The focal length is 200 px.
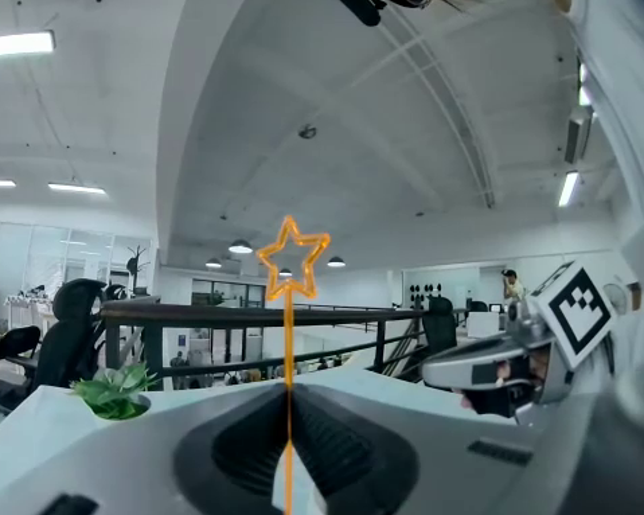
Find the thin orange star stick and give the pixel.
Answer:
[291,343]

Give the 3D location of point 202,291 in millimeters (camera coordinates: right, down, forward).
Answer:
(-3812, 1023, 5700)

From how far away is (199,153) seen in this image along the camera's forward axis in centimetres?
283.6

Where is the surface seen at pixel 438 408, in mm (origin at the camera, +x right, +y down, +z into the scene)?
(366, 430, 474)

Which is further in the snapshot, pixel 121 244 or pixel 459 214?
pixel 459 214

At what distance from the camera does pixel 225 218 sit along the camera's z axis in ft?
16.041

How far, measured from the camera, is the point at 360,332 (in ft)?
19.511

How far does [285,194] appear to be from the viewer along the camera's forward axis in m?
4.270

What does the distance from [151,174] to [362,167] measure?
13.325 ft

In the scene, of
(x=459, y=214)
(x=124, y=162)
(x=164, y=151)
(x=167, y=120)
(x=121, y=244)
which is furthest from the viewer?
(x=459, y=214)

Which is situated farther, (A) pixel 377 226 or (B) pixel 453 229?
(A) pixel 377 226

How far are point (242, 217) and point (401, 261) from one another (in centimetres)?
443.7

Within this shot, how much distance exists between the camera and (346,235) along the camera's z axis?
21.214ft

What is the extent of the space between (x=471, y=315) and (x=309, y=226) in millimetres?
4679

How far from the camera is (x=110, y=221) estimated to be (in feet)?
9.824

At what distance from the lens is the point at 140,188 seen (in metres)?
3.268

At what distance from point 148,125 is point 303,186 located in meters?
2.938

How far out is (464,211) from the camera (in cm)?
466.7
